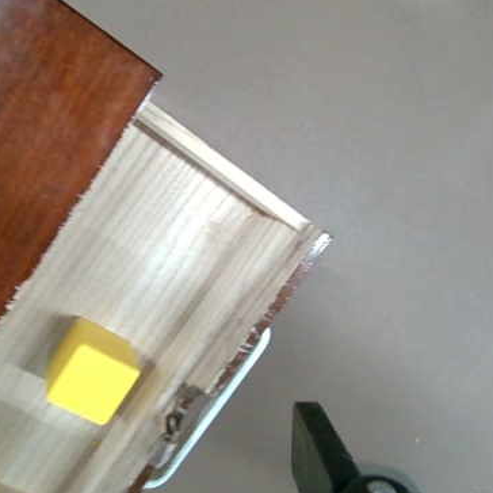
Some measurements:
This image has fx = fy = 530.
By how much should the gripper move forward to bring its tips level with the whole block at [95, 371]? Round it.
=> 20 centimeters more.
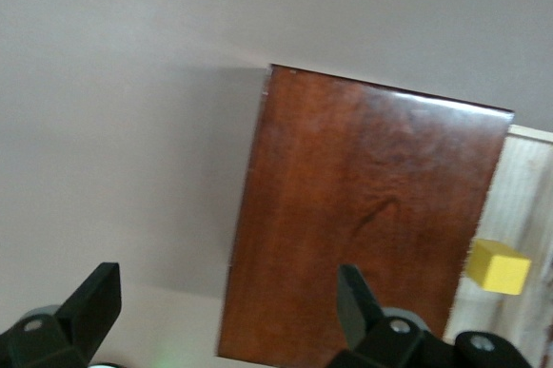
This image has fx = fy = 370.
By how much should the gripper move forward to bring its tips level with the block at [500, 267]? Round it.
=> 28 centimeters more.
